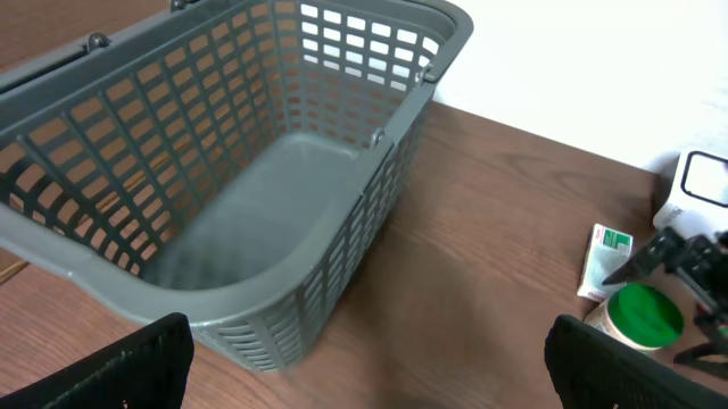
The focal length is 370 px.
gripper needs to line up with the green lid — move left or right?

Right.

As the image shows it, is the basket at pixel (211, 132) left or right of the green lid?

Left.

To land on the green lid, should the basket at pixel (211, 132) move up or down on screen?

Down.

